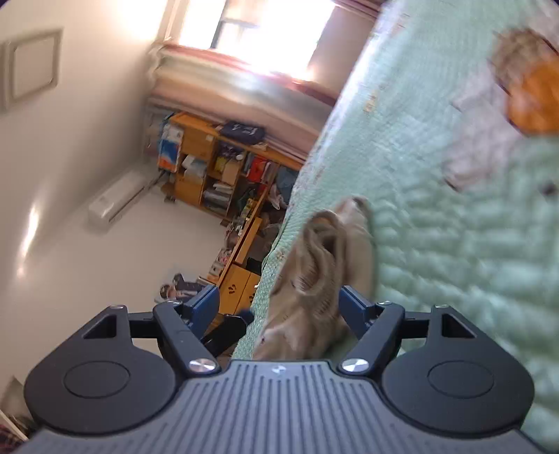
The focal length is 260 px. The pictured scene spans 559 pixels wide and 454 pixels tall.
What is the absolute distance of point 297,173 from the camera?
2499mm

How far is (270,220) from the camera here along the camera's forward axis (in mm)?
2743

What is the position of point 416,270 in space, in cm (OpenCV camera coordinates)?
(8.7, 2.7, 14.8)

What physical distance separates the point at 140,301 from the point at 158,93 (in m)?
2.293

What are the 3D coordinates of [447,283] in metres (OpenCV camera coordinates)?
(0.087, 0.030, 0.114)

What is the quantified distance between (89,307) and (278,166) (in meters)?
2.207

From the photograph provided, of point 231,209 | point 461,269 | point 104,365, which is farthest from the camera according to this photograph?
point 231,209

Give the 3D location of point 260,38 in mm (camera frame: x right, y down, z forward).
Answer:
(-202, -1899, 2114)

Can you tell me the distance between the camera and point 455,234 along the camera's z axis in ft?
0.403

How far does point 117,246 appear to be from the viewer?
222.9 centimetres

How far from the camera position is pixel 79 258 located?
76.80 inches

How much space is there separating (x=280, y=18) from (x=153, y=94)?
1677mm

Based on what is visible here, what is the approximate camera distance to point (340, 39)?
6.235 feet

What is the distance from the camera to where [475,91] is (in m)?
0.130

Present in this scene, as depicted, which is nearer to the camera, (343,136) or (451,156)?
(451,156)

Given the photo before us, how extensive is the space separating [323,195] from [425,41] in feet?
1.343

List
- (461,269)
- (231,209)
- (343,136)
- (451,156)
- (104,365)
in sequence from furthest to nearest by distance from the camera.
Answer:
1. (231,209)
2. (343,136)
3. (451,156)
4. (461,269)
5. (104,365)

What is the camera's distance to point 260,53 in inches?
86.42

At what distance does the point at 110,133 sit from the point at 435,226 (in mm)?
3069

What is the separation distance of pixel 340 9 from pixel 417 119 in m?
2.429

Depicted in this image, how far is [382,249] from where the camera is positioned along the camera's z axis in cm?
21.1

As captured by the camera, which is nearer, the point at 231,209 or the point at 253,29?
the point at 253,29

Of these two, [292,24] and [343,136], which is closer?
[343,136]
